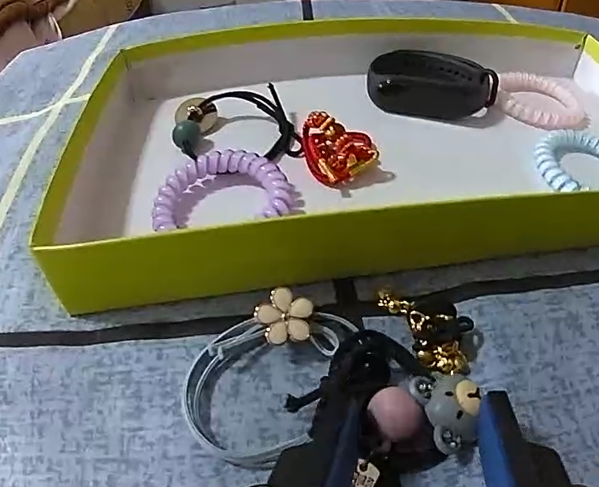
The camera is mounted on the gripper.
point (453, 363) distance to camera - 13.3 cm
depth diff point (541, 261) - point (364, 400) - 3.8 cm
distance between point (59, 314) and point (364, 400) - 11.2 cm
d(point (598, 4), point (28, 331)) - 117.3 cm
more distant of point (28, 331) / point (598, 4) - point (598, 4)
nearer to lens (point (146, 214) / point (59, 314)) - point (59, 314)
